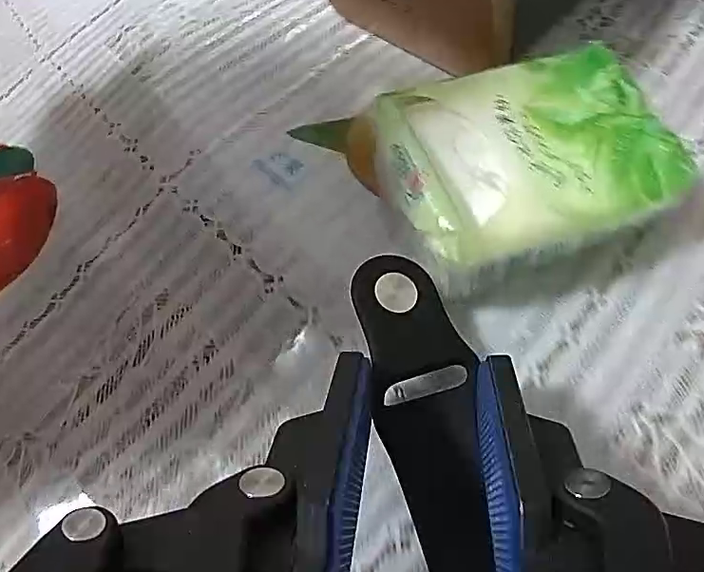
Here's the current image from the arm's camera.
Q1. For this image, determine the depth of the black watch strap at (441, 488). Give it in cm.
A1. 12.0 centimeters

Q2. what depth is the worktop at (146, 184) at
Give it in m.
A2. 0.186 meters

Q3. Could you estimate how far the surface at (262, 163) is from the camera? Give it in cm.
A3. 18.1 centimeters

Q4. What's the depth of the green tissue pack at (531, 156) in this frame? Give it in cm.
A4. 14.0 centimeters

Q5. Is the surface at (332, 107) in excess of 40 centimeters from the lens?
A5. No

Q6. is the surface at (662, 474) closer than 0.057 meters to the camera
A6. No

